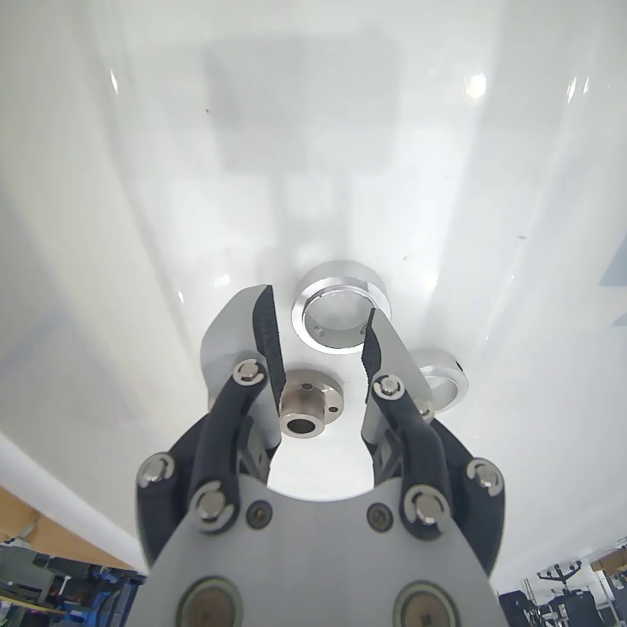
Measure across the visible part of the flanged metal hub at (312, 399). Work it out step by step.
True size ≈ 4.8 cm
Endpoints: (309, 438), (315, 368)
Size in the image = √((315 - 309)² + (438 - 368)²) = 70 px
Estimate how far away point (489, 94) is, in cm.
9.6
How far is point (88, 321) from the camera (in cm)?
16.4
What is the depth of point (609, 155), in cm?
10.4
